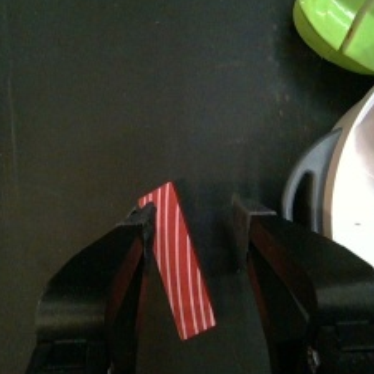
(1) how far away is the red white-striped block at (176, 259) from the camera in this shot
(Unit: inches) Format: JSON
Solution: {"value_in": 6.8}
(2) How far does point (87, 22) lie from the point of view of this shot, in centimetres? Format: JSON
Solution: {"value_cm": 20.4}
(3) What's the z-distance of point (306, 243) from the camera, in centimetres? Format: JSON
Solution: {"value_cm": 8.9}
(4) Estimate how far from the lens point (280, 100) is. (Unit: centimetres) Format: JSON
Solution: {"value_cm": 18.4}
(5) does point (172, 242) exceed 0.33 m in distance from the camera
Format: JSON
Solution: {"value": false}
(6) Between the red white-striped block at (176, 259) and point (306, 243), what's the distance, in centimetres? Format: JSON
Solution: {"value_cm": 9.8}
